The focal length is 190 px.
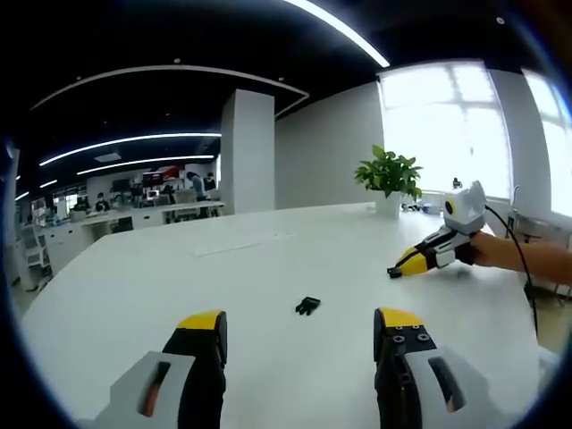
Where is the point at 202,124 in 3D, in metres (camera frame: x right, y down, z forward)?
(-2.271, -2.481, 3.764)

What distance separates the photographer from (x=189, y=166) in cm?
483.4

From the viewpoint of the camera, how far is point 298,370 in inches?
4.90

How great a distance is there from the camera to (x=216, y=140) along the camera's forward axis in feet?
16.119

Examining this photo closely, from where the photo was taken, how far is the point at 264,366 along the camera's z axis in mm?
128

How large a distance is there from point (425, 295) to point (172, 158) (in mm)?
6132

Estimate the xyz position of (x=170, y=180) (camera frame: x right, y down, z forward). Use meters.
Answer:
(-3.607, -1.322, 4.504)

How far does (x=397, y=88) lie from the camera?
69.62 inches

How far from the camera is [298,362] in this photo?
134 mm

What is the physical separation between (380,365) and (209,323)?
90mm

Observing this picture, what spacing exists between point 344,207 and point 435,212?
2.070 feet

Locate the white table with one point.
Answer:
[134,295]

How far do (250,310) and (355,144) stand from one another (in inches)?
110.84

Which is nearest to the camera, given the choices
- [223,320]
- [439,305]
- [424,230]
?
[223,320]

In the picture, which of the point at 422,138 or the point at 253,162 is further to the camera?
the point at 253,162

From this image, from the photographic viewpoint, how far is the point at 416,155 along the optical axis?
1.881m

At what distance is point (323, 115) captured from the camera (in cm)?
286.8

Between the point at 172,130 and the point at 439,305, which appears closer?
the point at 439,305
